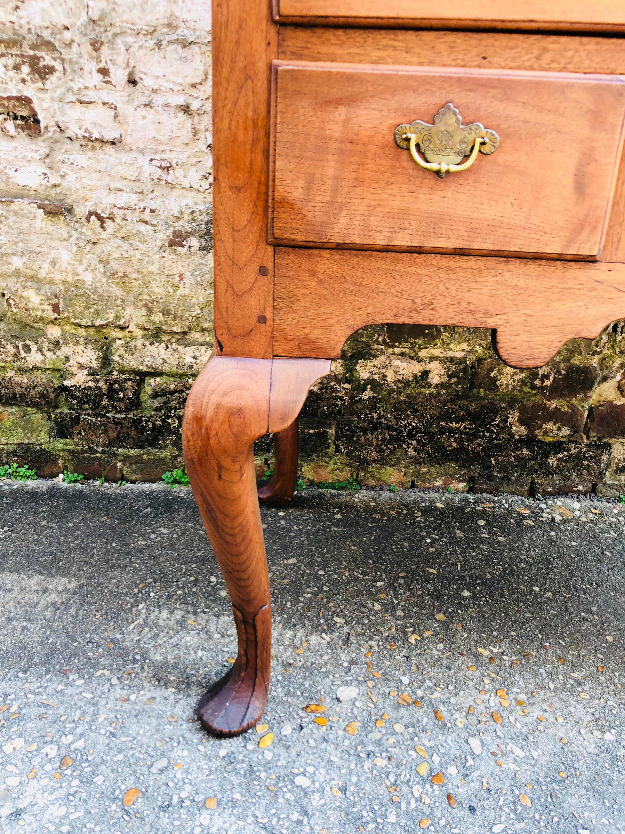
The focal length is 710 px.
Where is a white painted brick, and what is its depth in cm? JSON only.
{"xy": [170, 66], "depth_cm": 103.6}
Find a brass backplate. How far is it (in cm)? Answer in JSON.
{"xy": [446, 137], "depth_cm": 61.3}
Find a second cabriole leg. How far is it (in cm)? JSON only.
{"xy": [282, 468], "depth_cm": 111.9}
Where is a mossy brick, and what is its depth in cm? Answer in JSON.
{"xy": [116, 430], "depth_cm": 121.8}
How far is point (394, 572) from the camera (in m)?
1.023
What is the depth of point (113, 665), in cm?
85.6
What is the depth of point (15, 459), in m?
1.239
